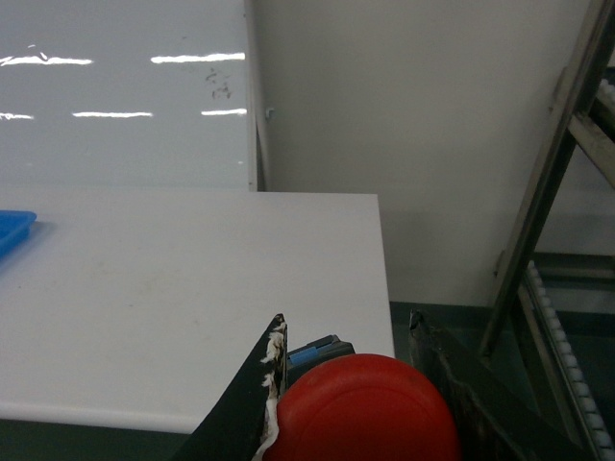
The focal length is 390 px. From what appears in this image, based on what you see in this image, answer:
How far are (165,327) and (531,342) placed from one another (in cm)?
92.8

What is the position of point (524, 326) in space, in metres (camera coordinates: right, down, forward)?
(0.559, 0.230, 1.058)

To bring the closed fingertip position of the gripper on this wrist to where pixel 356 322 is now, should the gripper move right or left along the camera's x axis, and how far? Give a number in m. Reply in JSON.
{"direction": "right", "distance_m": 0.041}

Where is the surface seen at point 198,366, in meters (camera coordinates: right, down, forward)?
(-0.139, 0.146, 0.453)

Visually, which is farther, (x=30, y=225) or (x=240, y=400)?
(x=30, y=225)

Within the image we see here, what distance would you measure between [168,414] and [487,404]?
41.7cm

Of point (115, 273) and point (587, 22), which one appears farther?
point (587, 22)

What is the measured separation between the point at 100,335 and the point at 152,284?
9.9 centimetres

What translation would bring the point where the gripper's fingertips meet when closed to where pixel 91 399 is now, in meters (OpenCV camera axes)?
(-0.255, 0.149, 0.322)

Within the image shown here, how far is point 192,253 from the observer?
0.625 meters

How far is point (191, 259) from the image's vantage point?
2.012 feet

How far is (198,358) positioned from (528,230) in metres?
0.847

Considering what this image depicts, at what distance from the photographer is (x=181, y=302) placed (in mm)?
537

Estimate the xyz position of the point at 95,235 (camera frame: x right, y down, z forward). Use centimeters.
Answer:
(-38.3, -1.0, 66.8)

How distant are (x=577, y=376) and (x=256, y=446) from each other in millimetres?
1122

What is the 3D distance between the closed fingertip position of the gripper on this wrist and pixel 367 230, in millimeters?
584

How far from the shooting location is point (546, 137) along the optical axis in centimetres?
86.5

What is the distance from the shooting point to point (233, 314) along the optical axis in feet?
1.699

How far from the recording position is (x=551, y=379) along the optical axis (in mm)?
928

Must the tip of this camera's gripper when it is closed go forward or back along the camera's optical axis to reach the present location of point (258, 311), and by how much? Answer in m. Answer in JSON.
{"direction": "forward", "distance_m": 0.422}

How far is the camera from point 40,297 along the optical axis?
548mm

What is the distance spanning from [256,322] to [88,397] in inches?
7.89

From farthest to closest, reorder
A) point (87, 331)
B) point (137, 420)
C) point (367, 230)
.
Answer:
1. point (367, 230)
2. point (87, 331)
3. point (137, 420)

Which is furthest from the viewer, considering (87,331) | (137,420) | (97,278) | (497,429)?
(97,278)

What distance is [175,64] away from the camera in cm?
74.2

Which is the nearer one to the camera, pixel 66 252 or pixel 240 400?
pixel 240 400

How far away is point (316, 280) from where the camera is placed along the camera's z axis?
573 mm
